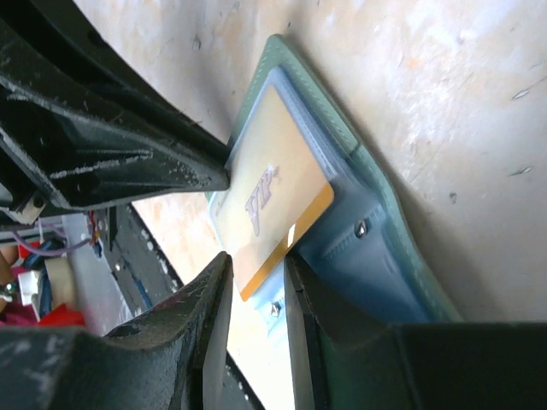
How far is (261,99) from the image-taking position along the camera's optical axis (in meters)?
0.147

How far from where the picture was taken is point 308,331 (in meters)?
0.076

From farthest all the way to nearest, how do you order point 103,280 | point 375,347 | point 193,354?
1. point 103,280
2. point 193,354
3. point 375,347

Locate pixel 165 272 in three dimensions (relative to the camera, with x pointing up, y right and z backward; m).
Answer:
(-0.055, -0.088, -0.299)

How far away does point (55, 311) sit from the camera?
700 millimetres

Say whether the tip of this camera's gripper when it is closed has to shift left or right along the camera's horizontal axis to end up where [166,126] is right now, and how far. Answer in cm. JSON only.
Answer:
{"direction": "left", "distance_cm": 4.3}

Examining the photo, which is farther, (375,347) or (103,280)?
(103,280)

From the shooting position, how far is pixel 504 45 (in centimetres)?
8.5

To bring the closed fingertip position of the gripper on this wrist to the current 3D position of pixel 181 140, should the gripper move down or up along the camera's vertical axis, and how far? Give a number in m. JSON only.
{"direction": "up", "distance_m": 0.051}

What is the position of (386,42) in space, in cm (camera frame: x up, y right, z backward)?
(4.8, 3.4, -11.0)

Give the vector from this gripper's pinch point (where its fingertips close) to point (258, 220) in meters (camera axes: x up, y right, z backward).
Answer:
(0.015, -0.001, -0.006)

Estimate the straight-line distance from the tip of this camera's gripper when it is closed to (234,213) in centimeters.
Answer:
3.3

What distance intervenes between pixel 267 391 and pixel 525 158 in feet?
0.556

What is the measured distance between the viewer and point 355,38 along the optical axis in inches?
4.68

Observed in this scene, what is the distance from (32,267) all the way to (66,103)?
73.9 cm

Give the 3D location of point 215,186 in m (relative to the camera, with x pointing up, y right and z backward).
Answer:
(0.008, -0.027, -0.171)

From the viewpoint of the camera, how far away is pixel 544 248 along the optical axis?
8.5 centimetres

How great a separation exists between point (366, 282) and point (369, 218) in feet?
0.067

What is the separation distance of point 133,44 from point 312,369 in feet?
0.960

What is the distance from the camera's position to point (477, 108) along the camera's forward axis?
92 mm

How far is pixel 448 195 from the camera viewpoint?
10.1cm

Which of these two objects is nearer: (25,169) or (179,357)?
(179,357)

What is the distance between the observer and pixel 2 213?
37.4cm

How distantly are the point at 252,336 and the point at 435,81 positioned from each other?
0.512ft

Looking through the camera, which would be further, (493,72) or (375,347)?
(493,72)

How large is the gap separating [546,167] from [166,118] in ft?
0.463

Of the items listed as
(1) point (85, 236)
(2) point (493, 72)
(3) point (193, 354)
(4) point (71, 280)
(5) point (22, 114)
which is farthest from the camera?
(4) point (71, 280)
